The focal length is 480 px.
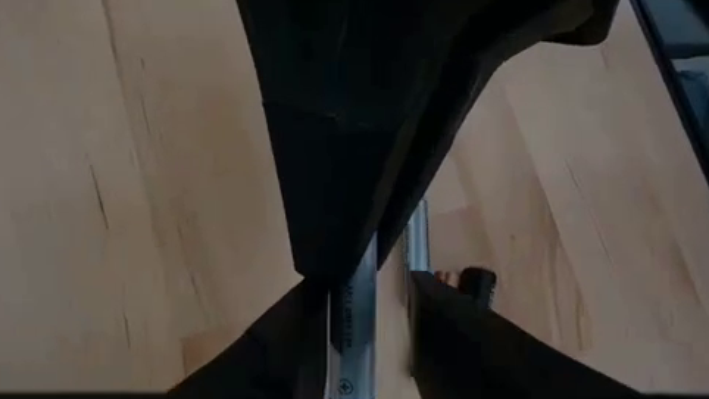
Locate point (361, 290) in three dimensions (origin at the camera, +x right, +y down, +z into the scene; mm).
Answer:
(1, 19, 99)

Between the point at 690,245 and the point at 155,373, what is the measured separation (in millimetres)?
300

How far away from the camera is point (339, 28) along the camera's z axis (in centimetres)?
7.5

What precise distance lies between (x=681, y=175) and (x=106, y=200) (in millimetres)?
325

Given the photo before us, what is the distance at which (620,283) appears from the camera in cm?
25.2

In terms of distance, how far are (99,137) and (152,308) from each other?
0.193 feet

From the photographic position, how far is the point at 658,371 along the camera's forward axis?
247mm

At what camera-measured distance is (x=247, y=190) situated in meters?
0.17

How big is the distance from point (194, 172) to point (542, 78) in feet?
0.65

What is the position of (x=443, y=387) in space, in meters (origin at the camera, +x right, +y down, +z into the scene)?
(0.015, 0.033, 0.083)

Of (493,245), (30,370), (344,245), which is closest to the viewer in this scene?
(344,245)

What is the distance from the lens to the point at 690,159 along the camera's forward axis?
0.32 m

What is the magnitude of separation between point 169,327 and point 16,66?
0.319ft

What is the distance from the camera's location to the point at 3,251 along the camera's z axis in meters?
0.13

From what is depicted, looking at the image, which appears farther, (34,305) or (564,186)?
(564,186)

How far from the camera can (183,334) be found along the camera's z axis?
147mm

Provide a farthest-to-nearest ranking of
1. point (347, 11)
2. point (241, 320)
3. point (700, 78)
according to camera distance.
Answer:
1. point (700, 78)
2. point (241, 320)
3. point (347, 11)

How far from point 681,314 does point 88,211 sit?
29.6 centimetres

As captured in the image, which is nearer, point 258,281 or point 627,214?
point 258,281

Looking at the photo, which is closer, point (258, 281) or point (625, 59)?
point (258, 281)

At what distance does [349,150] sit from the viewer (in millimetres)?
86

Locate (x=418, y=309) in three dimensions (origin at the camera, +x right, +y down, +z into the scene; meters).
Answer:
(0.012, 0.022, 0.095)

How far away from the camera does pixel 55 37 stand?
0.15 metres
